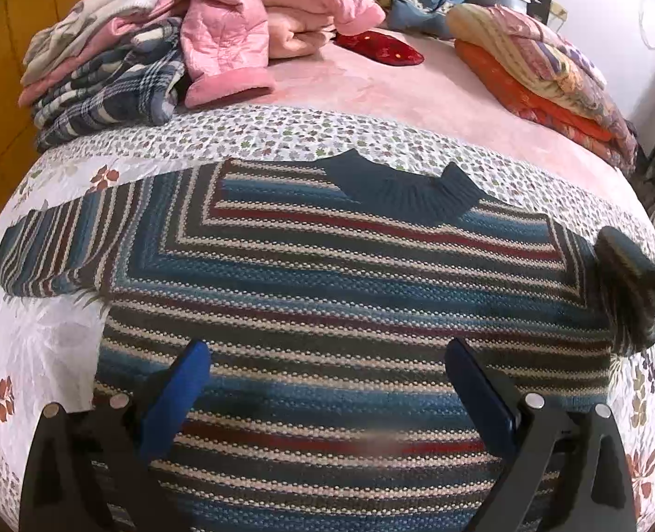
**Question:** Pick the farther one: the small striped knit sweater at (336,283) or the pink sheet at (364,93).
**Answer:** Probably the pink sheet.

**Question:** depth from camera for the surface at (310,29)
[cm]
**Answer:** About 51 centimetres from the camera.

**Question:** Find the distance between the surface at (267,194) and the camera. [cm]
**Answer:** 29 centimetres from the camera.

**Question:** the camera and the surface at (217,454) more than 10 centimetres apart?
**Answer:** Yes

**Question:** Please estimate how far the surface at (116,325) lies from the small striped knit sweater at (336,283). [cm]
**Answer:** Roughly 20 centimetres in a straight line.

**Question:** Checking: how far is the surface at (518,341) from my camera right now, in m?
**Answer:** Maybe 0.22 metres.

